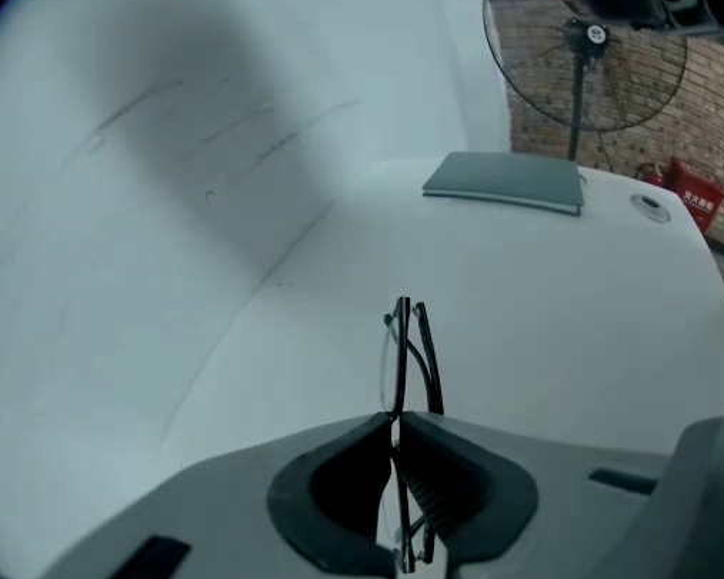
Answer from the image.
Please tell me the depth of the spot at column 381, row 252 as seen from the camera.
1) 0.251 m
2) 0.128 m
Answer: 1
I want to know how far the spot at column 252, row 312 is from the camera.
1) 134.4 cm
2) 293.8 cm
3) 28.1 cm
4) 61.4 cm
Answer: 3
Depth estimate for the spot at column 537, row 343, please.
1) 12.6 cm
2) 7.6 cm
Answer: 1
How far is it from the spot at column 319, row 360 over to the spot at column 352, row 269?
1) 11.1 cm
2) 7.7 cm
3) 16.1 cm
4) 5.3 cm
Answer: 1
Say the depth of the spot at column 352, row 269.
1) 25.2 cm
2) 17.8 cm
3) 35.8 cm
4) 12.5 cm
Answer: 1
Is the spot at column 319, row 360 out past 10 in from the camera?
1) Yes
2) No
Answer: 2
